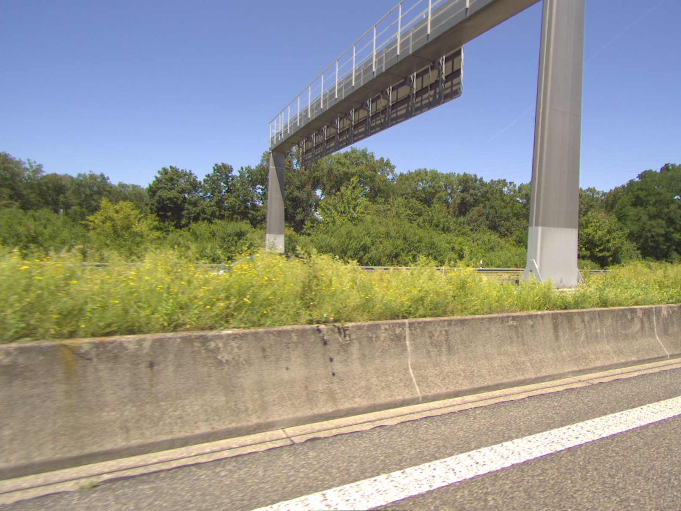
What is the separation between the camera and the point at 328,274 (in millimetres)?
5266

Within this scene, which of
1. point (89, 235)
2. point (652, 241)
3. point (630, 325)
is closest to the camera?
point (630, 325)

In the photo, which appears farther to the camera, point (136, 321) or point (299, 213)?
point (299, 213)

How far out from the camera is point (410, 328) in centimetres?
462

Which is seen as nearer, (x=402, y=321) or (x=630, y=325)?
(x=402, y=321)

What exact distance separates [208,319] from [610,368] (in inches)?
214

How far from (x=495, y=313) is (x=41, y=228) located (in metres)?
24.3

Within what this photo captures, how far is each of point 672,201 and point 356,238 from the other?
42.5 m

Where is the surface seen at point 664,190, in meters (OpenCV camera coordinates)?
(39.50, -7.62, 49.19)

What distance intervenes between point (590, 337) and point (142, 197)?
217ft

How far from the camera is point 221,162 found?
65305mm

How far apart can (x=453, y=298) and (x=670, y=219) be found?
201ft

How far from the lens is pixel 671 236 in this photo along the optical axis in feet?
162

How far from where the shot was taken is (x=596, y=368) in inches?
226

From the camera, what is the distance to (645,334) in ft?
21.7

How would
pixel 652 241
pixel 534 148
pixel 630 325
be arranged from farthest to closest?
pixel 652 241 > pixel 534 148 > pixel 630 325

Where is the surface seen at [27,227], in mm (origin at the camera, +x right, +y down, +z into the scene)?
(-15389, -1339, 21541)

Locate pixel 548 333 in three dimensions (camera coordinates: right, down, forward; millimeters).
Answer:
(2829, 1016, 5552)

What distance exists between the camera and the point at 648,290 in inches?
280

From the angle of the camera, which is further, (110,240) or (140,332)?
(110,240)

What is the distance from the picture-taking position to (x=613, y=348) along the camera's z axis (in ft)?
19.9

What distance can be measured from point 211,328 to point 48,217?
90.1ft

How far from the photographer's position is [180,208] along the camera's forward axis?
61.2 meters
